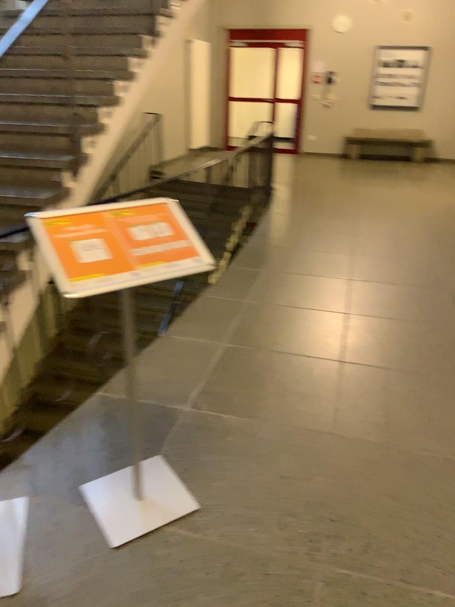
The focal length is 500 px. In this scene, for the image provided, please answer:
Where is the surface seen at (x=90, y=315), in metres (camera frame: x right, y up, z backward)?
(-0.69, -0.09, -2.54)

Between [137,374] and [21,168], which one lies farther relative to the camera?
[21,168]

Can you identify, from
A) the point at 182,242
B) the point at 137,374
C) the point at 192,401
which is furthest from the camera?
the point at 137,374

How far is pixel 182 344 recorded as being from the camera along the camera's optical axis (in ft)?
9.66

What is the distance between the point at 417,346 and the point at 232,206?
2.28m

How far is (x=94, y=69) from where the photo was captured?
3770 mm

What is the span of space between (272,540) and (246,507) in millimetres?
164

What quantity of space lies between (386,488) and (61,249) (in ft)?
4.85

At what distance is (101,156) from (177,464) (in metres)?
2.40

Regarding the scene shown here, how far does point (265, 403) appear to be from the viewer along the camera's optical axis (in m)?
2.44

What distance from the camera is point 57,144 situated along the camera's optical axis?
3.22m

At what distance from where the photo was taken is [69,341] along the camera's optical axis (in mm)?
2490

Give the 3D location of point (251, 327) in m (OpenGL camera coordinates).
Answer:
(0.16, -0.19, -3.18)

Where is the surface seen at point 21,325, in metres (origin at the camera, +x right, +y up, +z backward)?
(-1.05, -0.14, -2.58)

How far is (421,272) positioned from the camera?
13.8 ft

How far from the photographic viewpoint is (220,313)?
3.35 meters

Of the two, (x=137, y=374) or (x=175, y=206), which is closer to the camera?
(x=175, y=206)

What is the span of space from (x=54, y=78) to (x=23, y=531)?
10.4ft

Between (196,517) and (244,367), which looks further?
(244,367)

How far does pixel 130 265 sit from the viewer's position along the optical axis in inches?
55.2

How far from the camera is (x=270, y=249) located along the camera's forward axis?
15.2ft

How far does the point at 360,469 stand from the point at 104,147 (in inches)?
109

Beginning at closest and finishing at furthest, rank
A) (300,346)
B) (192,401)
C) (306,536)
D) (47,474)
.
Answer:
1. (306,536)
2. (47,474)
3. (192,401)
4. (300,346)
